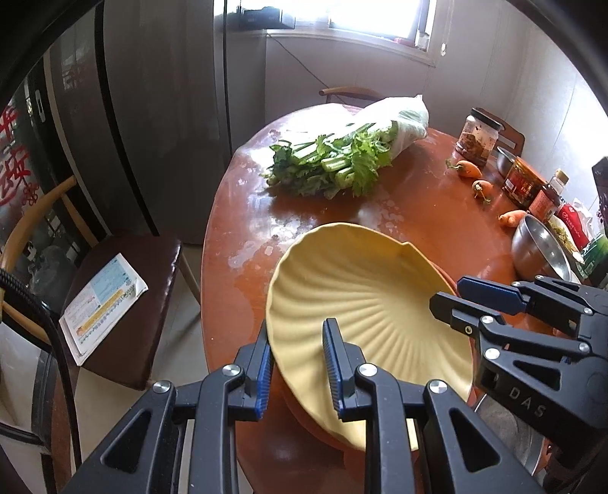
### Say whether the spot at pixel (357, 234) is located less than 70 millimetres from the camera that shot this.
No

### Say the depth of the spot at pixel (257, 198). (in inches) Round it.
10 inches

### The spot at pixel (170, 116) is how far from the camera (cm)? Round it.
57 centimetres

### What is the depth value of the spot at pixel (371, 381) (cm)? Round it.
7 centimetres

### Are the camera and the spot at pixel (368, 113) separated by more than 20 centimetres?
Yes

